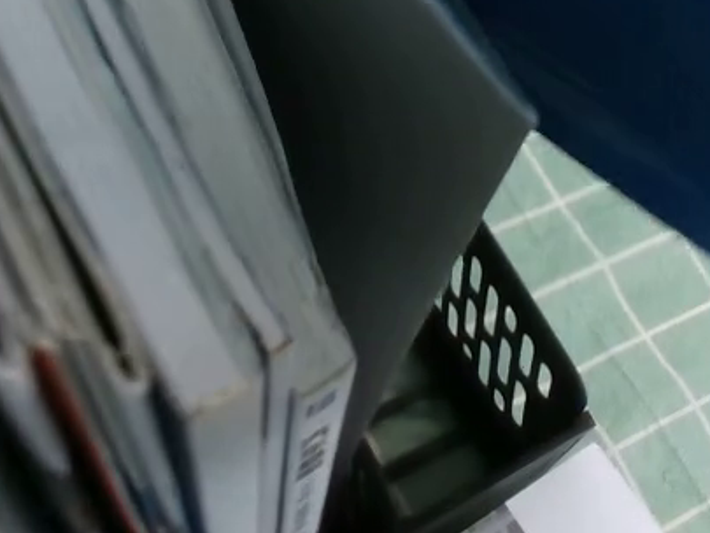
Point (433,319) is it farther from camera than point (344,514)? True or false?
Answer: True
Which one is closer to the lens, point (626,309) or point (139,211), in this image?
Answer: point (139,211)
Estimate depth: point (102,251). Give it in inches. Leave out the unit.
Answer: 6.4
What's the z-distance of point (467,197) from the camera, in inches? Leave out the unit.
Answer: 8.1
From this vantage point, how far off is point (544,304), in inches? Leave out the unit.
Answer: 19.8
